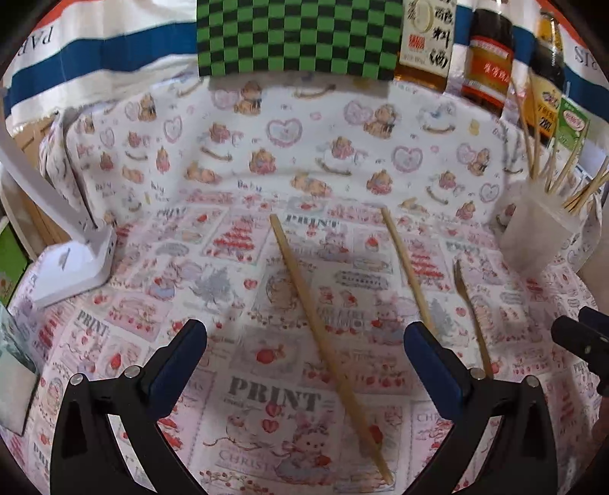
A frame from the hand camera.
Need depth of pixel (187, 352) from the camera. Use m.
0.083m.
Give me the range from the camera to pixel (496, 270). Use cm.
19.4cm.
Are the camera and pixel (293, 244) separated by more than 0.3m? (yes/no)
No.
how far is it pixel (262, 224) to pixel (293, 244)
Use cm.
4.1cm.
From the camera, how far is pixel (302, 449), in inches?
3.7in.
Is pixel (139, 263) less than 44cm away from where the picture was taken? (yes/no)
Yes.
